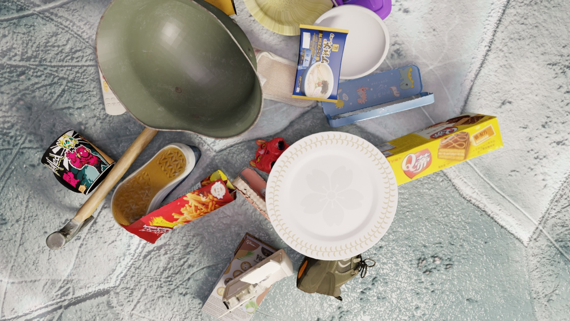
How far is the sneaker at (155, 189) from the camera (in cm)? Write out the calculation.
Opposite edges: (113, 218), (198, 148)
Actual size across the view ~ 21.4 cm
Size in pixels = sqrt((198 - 113)**2 + (218 - 148)**2) = 110 px
Focal length ~ 410 px
Depth = focal length * actual size / size in pixels = 410 * 21.4 / 110 = 79.8 cm
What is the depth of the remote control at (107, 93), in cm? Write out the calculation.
Opposite edges: (98, 68), (126, 111)
Actual size across the view ~ 9.7 cm
Size in pixels = sqrt((126 - 98)**2 + (111 - 68)**2) = 51 px
Depth = focal length * actual size / size in pixels = 410 * 9.7 / 51 = 78.0 cm
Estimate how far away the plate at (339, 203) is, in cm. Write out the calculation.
Opposite edges: (265, 196), (398, 196)
Actual size across the view ~ 24.6 cm
Size in pixels = 398 - 265 = 133 px
Depth = focal length * actual size / size in pixels = 410 * 24.6 / 133 = 75.8 cm
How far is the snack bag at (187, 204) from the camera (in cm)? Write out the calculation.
Opposite edges: (137, 236), (230, 182)
Actual size across the view ~ 20.8 cm
Size in pixels = sqrt((230 - 137)**2 + (236 - 182)**2) = 108 px
Depth = focal length * actual size / size in pixels = 410 * 20.8 / 108 = 79.0 cm
